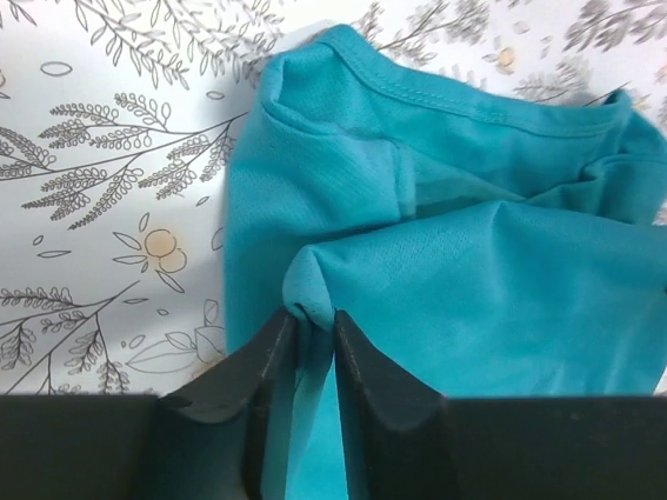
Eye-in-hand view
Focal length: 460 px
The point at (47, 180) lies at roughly 0.139 m from the camera.
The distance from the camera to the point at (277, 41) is 0.161 m.
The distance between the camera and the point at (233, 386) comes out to 0.082 m.
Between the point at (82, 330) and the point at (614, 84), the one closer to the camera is the point at (82, 330).
